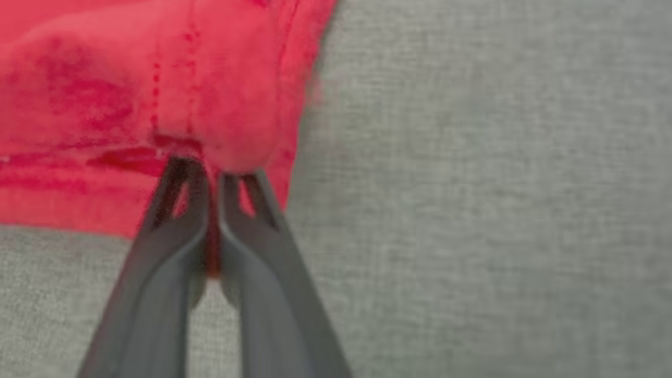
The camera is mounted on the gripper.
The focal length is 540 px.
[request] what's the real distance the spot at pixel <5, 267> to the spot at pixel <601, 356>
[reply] ~173mm
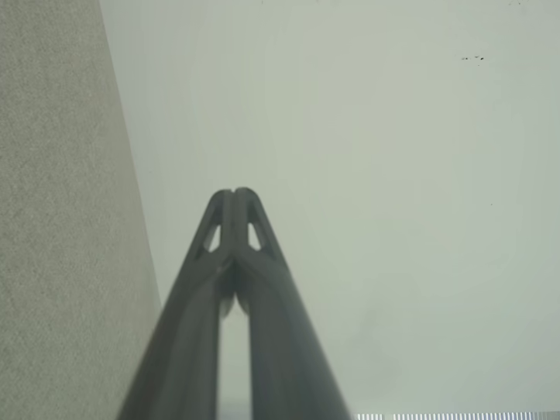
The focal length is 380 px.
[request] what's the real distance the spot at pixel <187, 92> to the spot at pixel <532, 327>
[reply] ~963mm
